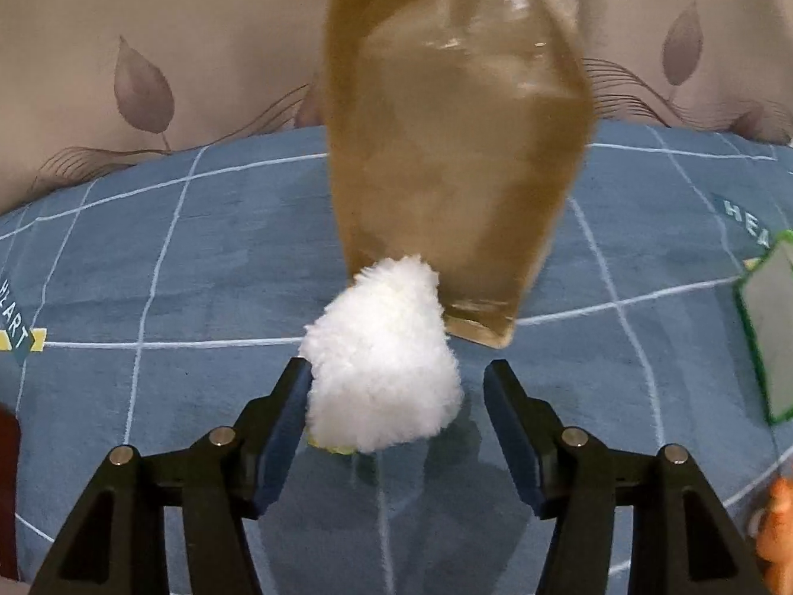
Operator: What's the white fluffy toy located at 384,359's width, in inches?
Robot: Approx. 1.8 in
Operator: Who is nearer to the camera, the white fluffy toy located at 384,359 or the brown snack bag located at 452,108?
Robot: The brown snack bag
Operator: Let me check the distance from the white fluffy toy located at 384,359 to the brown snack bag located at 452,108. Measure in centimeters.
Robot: Approx. 7.4 cm
